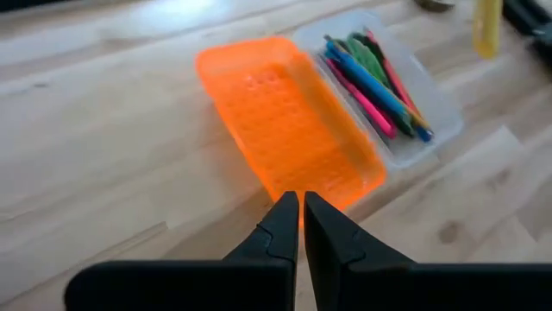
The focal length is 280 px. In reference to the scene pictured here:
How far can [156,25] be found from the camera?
360 millimetres

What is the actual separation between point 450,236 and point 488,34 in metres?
0.223

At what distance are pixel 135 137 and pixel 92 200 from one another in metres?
0.075

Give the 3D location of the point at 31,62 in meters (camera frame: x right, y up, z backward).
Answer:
(-0.271, 0.105, -0.304)

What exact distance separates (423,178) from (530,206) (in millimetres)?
161

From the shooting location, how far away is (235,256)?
6.1 cm

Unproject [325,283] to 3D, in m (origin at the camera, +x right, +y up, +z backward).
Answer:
(0.012, -0.033, -0.073)

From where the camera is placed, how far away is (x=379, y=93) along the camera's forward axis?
360 mm

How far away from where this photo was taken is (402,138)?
365 mm

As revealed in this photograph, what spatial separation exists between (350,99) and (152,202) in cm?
24.9

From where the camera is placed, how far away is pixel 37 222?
9.74 inches

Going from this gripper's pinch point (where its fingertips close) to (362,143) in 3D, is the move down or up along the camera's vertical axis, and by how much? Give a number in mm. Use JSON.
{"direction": "up", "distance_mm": 36}

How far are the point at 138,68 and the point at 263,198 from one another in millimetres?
214

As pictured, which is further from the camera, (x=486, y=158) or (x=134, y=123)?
(x=486, y=158)

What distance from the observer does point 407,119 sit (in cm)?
36.0

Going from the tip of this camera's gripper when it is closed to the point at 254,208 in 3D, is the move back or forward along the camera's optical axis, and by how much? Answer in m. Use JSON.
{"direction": "forward", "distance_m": 0.185}

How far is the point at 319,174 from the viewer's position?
12.55 inches

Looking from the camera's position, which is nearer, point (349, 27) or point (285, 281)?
point (285, 281)

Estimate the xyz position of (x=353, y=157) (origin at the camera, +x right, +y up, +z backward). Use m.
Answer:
(0.091, 0.001, -0.339)

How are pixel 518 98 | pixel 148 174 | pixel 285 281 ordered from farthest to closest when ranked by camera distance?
pixel 518 98 → pixel 148 174 → pixel 285 281

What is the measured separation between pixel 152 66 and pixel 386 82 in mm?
302

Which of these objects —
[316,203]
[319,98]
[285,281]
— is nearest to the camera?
[285,281]

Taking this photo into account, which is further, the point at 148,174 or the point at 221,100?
the point at 221,100

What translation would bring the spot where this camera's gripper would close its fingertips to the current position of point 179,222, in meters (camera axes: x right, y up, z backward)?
(-0.106, -0.044, -0.164)

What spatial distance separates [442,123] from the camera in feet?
1.224

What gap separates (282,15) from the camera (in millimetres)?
417

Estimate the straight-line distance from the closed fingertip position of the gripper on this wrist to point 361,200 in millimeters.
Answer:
234
